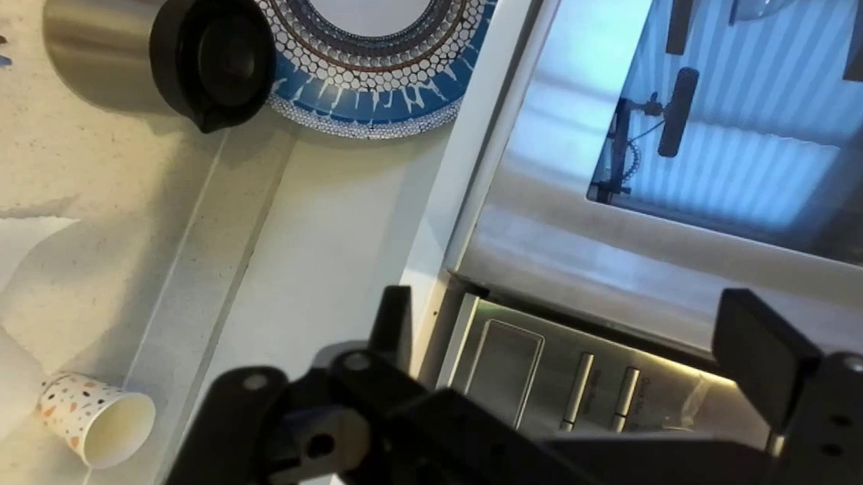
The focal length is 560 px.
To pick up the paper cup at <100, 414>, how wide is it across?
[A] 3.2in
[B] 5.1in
A
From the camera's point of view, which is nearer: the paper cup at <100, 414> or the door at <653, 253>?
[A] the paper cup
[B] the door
B
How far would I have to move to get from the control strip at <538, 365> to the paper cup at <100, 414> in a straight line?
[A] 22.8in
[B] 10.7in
A
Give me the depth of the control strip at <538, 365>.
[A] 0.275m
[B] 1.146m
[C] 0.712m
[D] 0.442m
A
